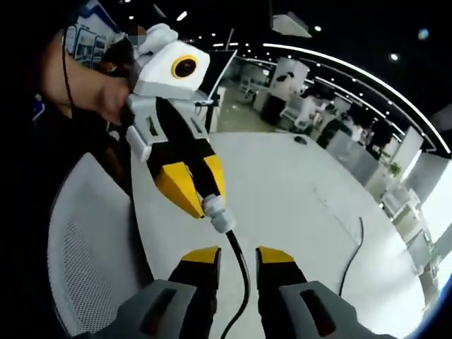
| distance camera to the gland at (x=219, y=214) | 12 centimeters |
